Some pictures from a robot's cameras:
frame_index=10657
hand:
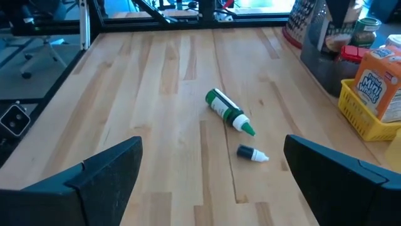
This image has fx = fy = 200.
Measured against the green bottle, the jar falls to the right in the image.
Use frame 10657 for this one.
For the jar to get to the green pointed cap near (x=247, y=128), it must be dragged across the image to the left.
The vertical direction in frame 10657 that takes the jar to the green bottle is down.
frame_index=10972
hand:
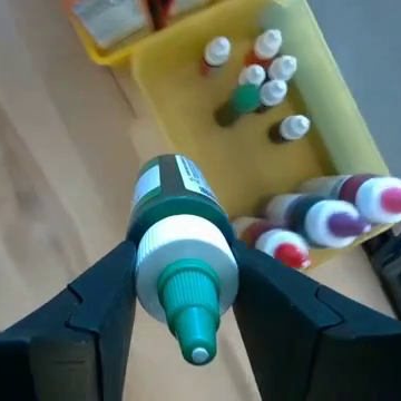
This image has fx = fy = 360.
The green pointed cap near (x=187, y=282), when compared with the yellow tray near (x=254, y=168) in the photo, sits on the left.
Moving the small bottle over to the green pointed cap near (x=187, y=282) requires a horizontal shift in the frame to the left.
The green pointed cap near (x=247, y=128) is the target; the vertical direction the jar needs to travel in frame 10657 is down.
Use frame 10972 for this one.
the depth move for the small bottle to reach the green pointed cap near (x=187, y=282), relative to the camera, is closer
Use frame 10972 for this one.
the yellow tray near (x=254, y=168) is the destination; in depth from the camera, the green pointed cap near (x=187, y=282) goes farther
